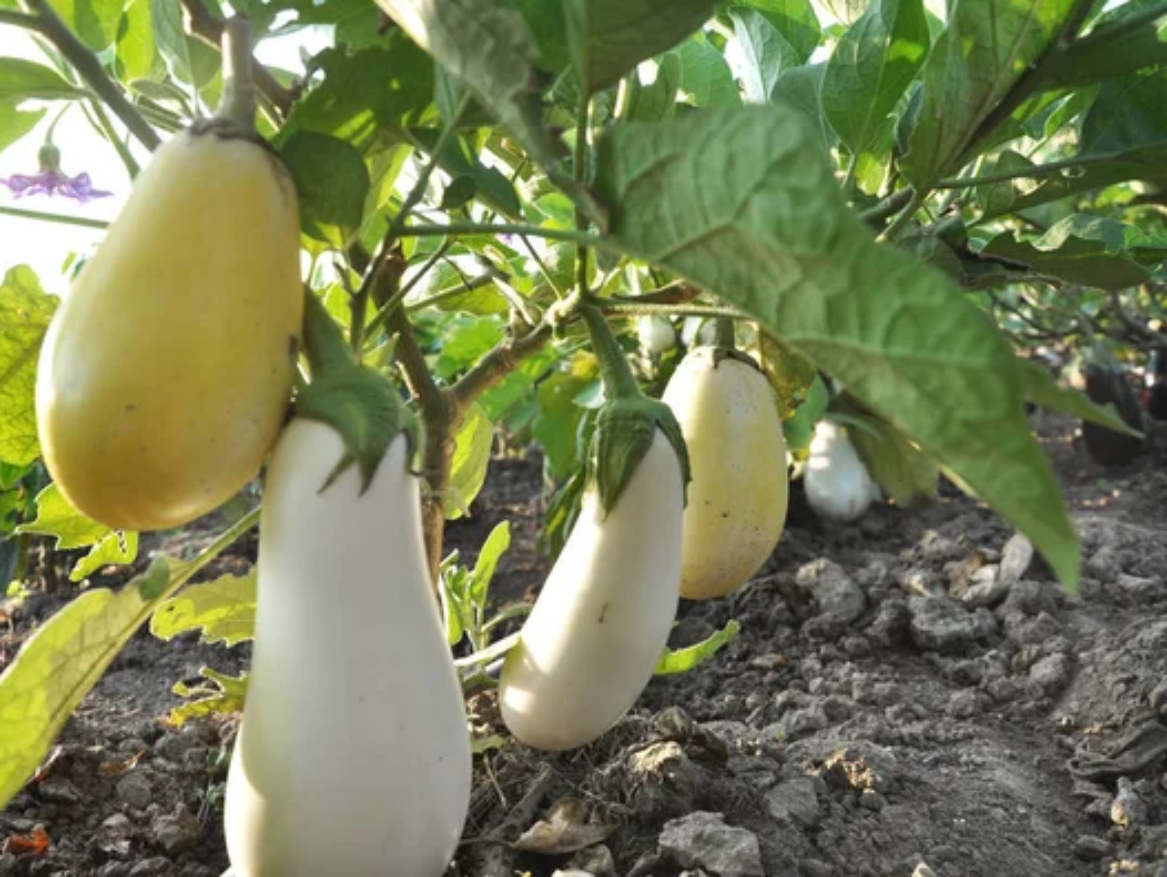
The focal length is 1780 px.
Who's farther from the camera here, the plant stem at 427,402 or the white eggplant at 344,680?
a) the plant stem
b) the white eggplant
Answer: a
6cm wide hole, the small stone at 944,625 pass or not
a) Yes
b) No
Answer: a
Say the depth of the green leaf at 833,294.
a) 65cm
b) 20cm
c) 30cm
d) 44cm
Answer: d
